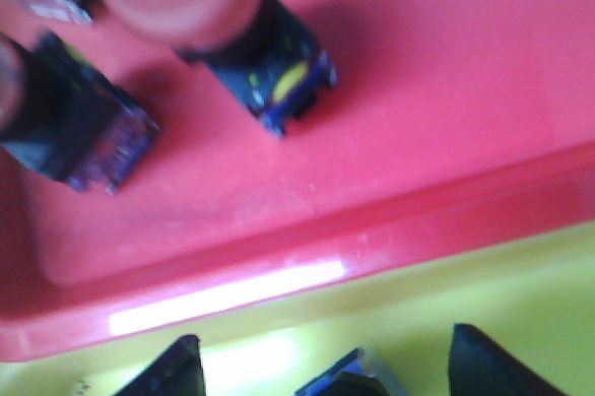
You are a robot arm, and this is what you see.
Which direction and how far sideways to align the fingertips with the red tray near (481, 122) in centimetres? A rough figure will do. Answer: Right: 5 cm
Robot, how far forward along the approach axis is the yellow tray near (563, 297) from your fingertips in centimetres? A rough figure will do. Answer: About 5 cm
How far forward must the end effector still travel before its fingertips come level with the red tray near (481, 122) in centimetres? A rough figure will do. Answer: About 8 cm
